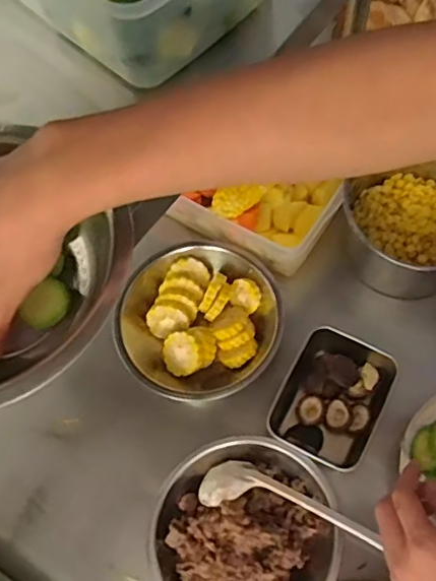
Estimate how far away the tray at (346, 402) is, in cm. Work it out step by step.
Edges: (363, 340), (305, 455)
Real size ≈ 14.5 cm
Size in the image = sqrt((363 - 305)^2 + (455 - 340)^2) = 129 px
Focal length ≈ 600 px
Depth = focal length * real size / size in the image = 600 * 14.5 / 129 = 67.4 cm
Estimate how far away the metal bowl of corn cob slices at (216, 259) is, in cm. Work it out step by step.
Edges: (113, 320), (283, 319)
Real size ≈ 20.2 cm
Size in the image = sqrt((283 - 113)^2 + (320 - 319)^2) = 170 px
Depth = focal length * real size / size in the image = 600 * 20.2 / 170 = 71.3 cm
